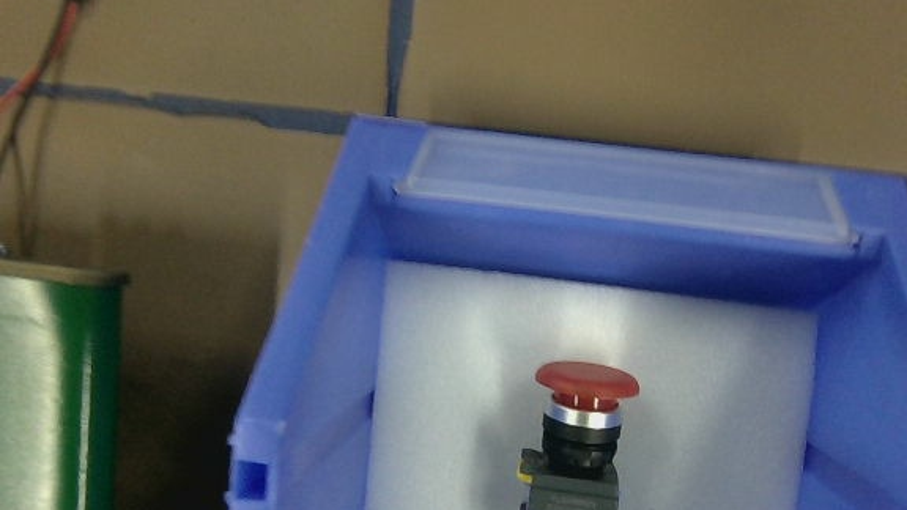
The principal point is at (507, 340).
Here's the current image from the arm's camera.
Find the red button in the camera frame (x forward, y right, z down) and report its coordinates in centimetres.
(26.0, 2.7, 1.6)
